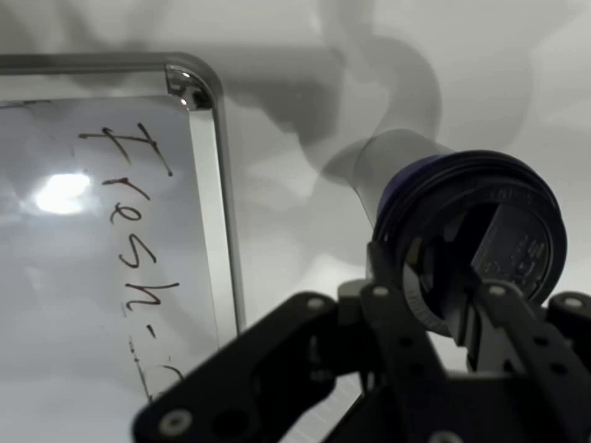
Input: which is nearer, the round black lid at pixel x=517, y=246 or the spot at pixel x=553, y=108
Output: That's the round black lid at pixel x=517, y=246.
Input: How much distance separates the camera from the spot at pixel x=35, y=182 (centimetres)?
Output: It's roughly 22.9 cm from the lens.
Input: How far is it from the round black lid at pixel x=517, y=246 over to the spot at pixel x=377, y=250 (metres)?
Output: Straight line: 0.061 m.
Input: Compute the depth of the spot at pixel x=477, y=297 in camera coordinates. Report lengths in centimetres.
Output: About 12.2 cm.
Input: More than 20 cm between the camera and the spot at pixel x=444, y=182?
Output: No
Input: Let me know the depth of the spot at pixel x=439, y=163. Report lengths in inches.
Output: The spot at pixel x=439, y=163 sits about 6.8 in away.
